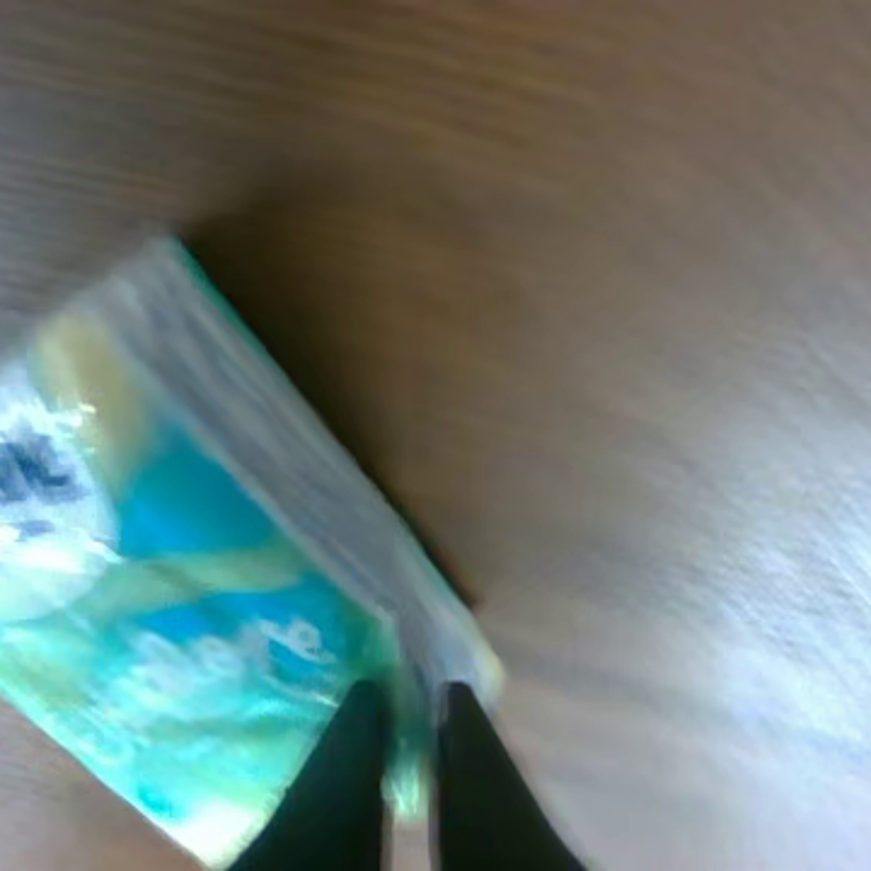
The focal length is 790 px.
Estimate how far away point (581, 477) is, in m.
0.104
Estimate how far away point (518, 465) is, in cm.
10.4
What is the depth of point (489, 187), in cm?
8.7
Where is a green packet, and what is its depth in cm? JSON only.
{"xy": [119, 523], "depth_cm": 9.3}
